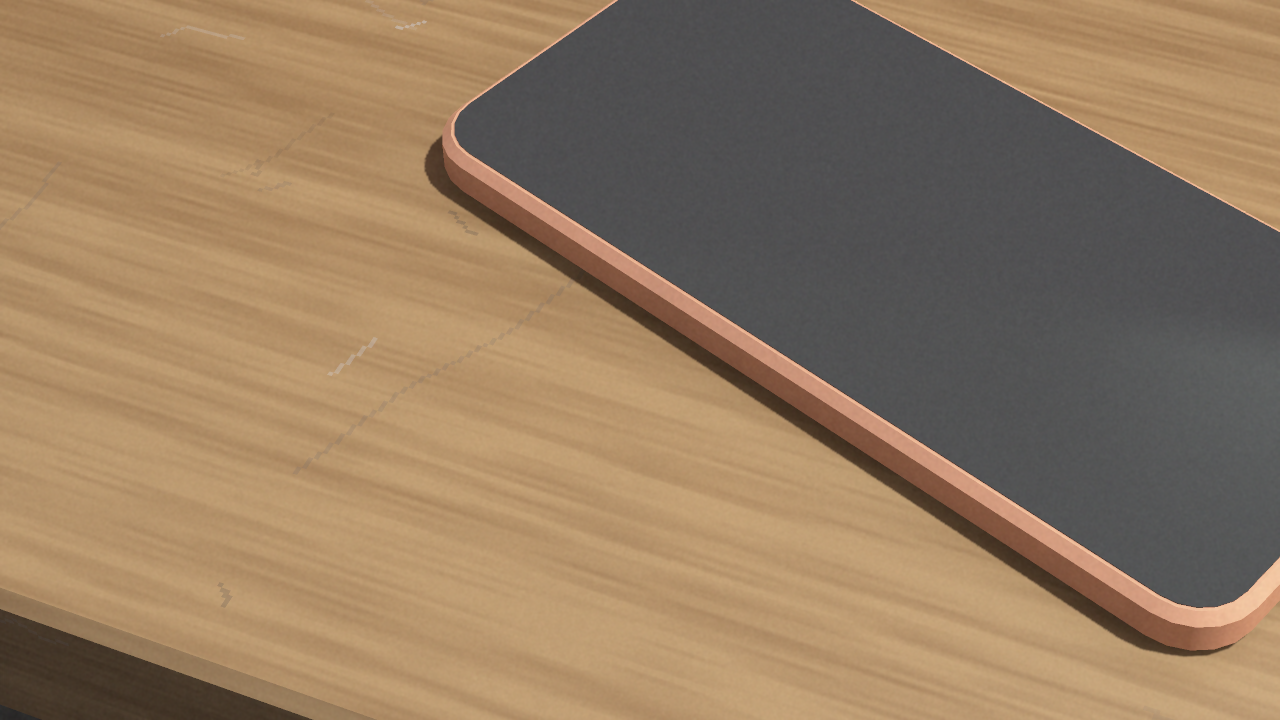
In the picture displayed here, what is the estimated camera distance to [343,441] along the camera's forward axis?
0.352 metres

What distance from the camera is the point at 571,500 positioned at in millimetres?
344

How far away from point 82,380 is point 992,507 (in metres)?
0.134

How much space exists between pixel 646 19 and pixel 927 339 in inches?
3.27

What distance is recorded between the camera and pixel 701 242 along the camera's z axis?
36.7 centimetres

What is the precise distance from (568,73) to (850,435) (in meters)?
0.084

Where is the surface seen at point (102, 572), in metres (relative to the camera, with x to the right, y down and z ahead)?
(-0.074, 0.029, 0.337)

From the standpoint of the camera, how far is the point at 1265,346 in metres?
0.350

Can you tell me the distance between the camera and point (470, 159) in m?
0.381

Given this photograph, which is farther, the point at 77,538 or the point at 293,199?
the point at 293,199

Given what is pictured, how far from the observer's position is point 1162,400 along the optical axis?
13.52 inches

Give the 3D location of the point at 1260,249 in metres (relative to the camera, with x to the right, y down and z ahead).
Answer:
(0.092, -0.016, 0.363)

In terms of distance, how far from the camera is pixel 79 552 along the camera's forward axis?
339 millimetres

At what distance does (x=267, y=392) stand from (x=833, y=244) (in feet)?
0.283

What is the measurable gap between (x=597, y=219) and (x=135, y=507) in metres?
0.081

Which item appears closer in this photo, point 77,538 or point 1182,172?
point 77,538

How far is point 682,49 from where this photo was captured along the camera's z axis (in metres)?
0.397

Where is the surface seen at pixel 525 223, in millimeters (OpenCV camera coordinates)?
(-18, -21, 377)

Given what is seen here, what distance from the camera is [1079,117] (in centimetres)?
39.6
